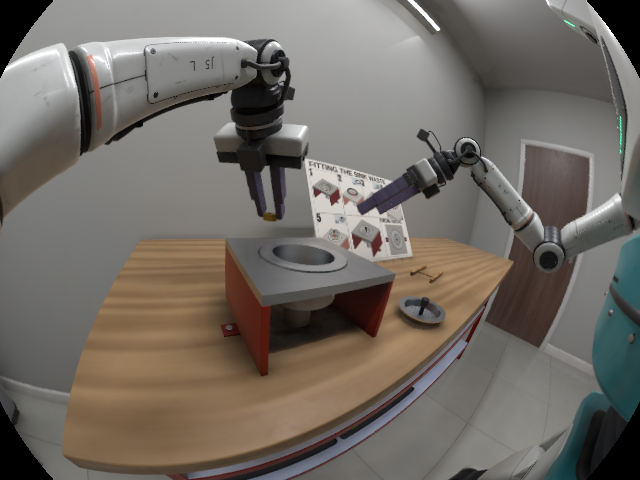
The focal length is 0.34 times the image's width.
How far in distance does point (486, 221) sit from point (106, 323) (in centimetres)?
270.9

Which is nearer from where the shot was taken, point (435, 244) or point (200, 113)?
point (200, 113)

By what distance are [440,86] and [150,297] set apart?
1.80 m

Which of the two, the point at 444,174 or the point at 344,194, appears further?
the point at 344,194

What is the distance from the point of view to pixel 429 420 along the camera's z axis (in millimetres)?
775

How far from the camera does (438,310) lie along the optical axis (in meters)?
0.34

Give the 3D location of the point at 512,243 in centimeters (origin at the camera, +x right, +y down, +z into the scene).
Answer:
(201.0, 3.7, 162.5)

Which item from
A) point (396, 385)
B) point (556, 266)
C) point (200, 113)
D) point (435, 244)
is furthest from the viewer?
point (435, 244)

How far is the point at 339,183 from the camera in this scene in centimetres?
62.0

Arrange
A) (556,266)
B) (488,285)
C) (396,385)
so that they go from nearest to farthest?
(396,385) < (556,266) < (488,285)

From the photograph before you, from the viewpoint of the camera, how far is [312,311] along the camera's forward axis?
32.7 centimetres

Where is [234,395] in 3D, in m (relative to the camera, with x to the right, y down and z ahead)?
(-0.079, 0.144, 0.153)

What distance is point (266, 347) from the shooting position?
17.7 centimetres

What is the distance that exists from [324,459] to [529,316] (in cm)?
232.0

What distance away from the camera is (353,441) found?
573 mm

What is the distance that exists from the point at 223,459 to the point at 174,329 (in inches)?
6.92

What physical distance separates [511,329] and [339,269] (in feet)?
8.46

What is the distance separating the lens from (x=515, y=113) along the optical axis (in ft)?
4.49

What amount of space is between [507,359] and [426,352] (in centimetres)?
196.7

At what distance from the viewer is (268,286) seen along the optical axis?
17.8 centimetres

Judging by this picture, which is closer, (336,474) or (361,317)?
(361,317)

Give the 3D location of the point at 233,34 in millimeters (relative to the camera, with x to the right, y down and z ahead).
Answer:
(-283, -673, 437)

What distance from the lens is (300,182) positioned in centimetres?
74.7
